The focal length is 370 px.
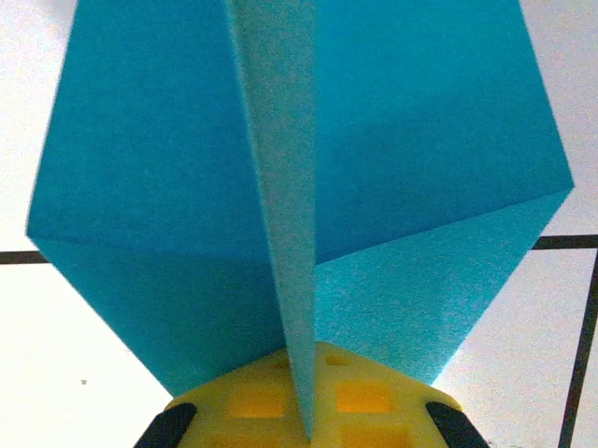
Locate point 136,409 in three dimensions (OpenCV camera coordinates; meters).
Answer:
(-0.053, 0.060, 0.120)

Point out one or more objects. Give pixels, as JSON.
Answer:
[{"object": "plane", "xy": [168, 187]}]

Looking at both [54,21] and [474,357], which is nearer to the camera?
[54,21]

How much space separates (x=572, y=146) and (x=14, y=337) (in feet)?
0.55

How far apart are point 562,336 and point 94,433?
153 mm

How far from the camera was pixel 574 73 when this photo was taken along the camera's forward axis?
0.09 m

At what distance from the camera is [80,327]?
11.2 cm

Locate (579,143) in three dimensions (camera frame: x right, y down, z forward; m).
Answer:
(0.071, -0.022, 0.093)

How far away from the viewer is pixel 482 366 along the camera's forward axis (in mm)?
112

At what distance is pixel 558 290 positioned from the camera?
104mm

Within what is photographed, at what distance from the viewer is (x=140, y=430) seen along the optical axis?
123 mm

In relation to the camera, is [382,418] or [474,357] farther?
[474,357]

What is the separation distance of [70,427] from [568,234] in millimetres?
166

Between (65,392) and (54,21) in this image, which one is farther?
(65,392)

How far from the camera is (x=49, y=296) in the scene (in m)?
0.11

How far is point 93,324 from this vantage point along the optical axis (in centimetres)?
11.1

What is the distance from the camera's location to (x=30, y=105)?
9.3 cm
